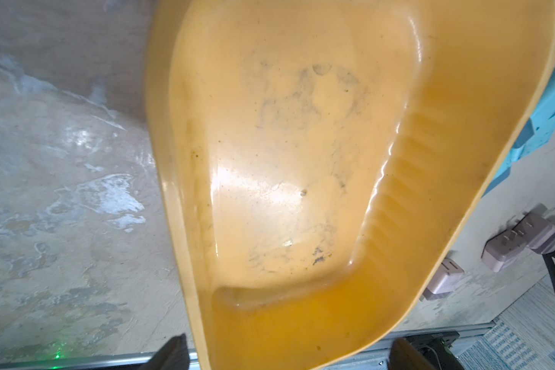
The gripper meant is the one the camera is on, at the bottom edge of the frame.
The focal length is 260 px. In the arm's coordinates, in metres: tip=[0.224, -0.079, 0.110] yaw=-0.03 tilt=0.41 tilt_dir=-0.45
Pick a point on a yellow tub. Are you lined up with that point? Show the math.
Yellow tub: at (339, 105)
Where the gripper would land: (240, 204)
Gap right in the image ≈ 0.065 m
Gap up in the image ≈ 0.053 m
Image right, in the arm's axes = (cos(yaw), sin(yaw)) = (cos(-0.03), sin(-0.03)) = (1.000, -0.030)
Image up, in the arm's axes = (-sin(yaw), cos(yaw)) = (0.030, 1.000)
Move = gap right · image right + gap up · image up = 0.065 · (1.000, -0.030) + 0.053 · (0.030, 1.000) = (0.067, 0.051) m
Goal = tip + move = (0.224, -0.079) + (0.067, 0.051) = (0.291, -0.028) m
Length of the move = √(0.067² + 0.051²) = 0.084 m
Lined up (within 0.02 m)? 0.084 ≥ 0.02, so no
